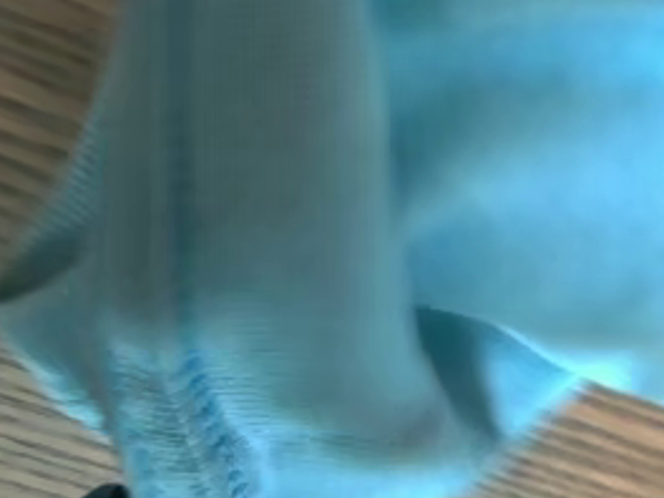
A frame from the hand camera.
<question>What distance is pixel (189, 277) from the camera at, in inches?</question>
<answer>approx. 4.1 inches</answer>
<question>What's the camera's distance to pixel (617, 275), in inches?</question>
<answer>approx. 3.9 inches</answer>
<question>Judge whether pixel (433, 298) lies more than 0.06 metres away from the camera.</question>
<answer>yes</answer>
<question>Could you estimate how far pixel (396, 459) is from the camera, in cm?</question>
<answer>approx. 11.3 centimetres</answer>
